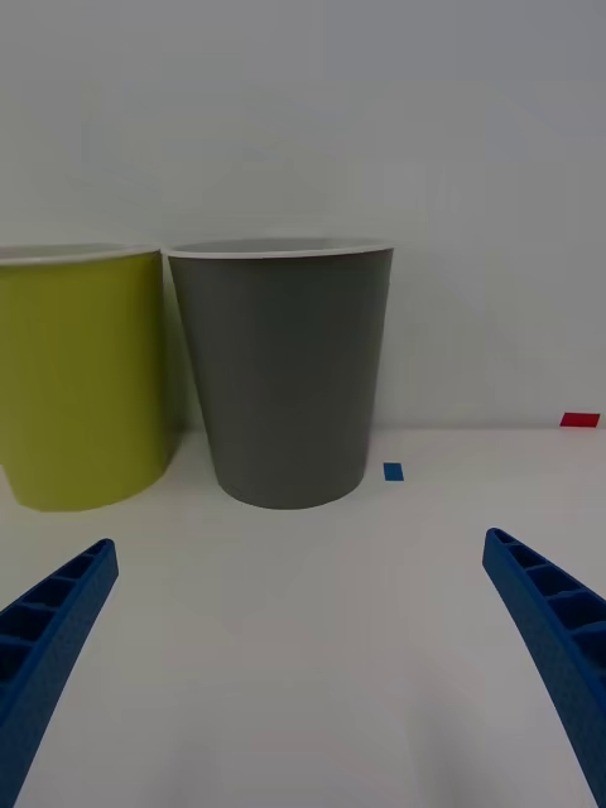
> How wide is the gray bin at (284, 362), so I know how far to open the claw?
A) 39.7 centimeters B) 10.2 centimeters C) 16.0 centimeters D) 25.2 centimeters
C
> how long is the gray bin at (284, 362) actually, not in the image
A) 27.7 centimeters B) 13.5 centimeters C) 117.4 centimeters D) 57.0 centimeters
A
> Tell me how far into the scene the gray bin at (284, 362) sits, measured from the camera.
A) 38.9 centimeters B) 17.8 centimeters
A
